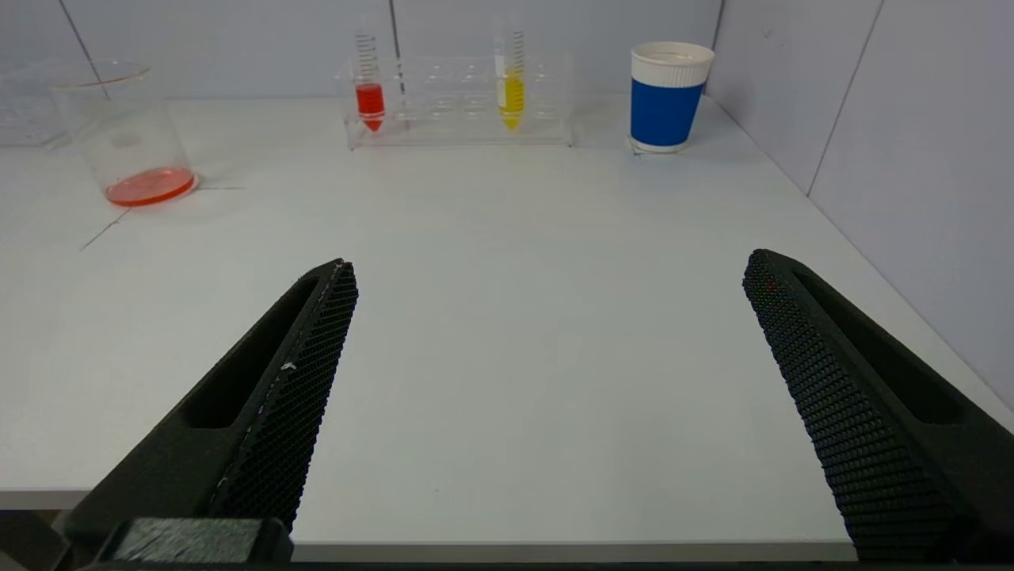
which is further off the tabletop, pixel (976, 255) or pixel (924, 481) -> Pixel (924, 481) is higher.
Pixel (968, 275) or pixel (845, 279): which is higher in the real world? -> It's pixel (968, 275).
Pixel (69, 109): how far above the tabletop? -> Its height is 8.7 cm.
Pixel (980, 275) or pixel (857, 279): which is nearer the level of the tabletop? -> It's pixel (857, 279).
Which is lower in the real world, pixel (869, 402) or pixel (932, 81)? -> It's pixel (932, 81).
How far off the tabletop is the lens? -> The camera is at 21.5 cm.
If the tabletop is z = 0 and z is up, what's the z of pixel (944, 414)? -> Its height is 15.1 cm.
